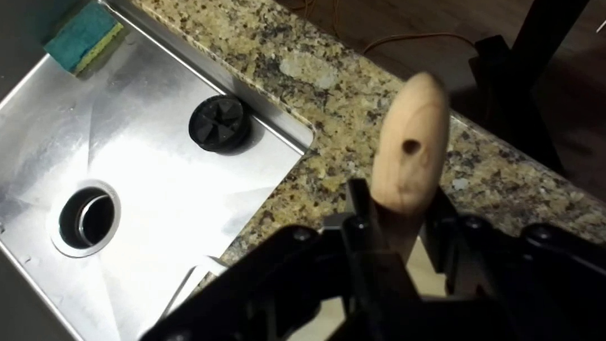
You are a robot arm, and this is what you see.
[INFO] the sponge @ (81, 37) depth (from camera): 0.664 meters
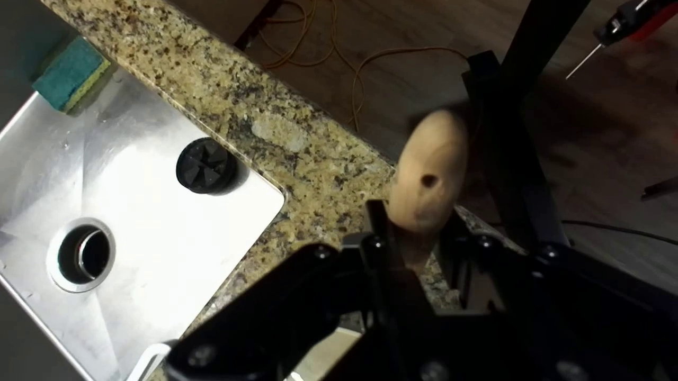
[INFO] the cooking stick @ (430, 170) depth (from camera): 0.130 meters
